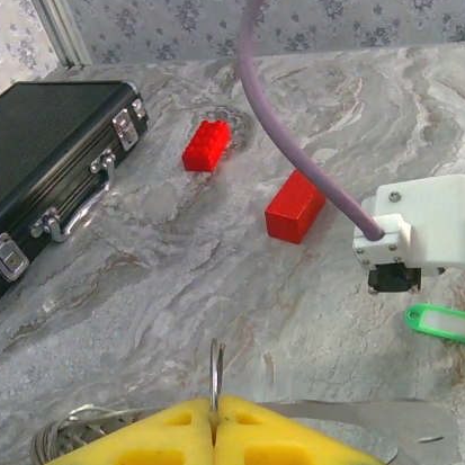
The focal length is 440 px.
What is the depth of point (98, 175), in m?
0.47
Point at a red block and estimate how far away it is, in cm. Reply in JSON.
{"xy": [291, 214], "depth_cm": 35.4}
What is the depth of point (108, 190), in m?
0.48
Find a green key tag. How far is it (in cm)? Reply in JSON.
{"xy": [438, 321], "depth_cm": 29.3}
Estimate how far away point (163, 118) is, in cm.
56.2
